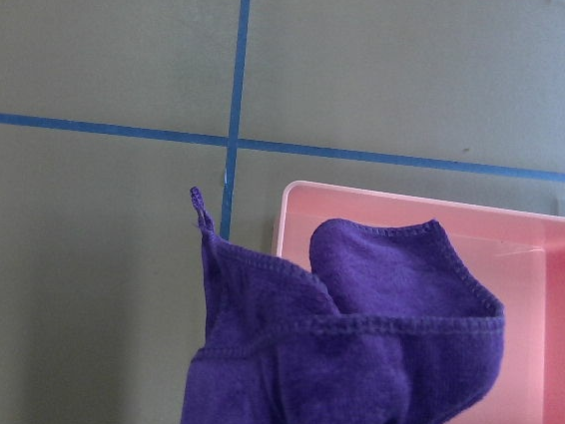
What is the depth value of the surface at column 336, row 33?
Looks like 51.4 cm.
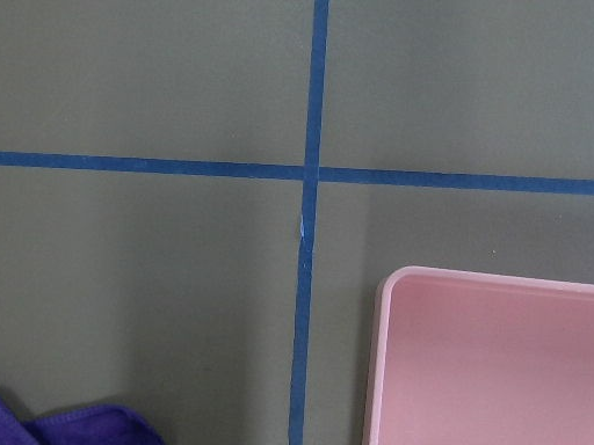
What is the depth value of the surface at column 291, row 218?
Looks like 37.3 cm.
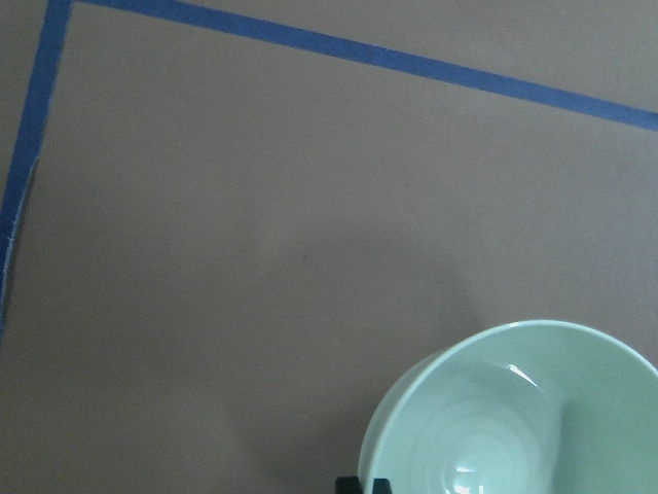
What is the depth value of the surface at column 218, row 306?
Looks like 20.3 cm.
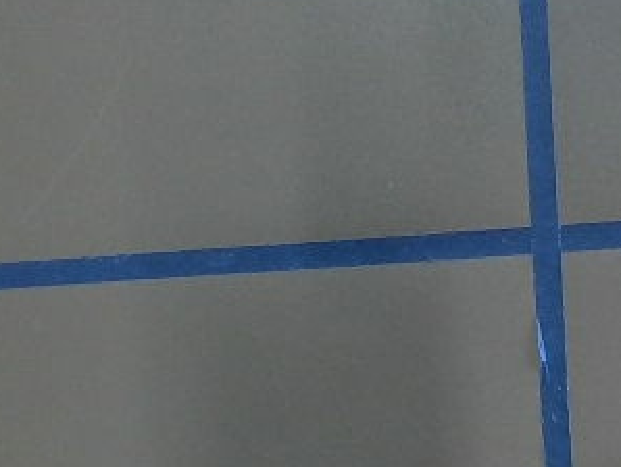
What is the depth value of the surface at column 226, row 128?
Looks like 37.6 cm.
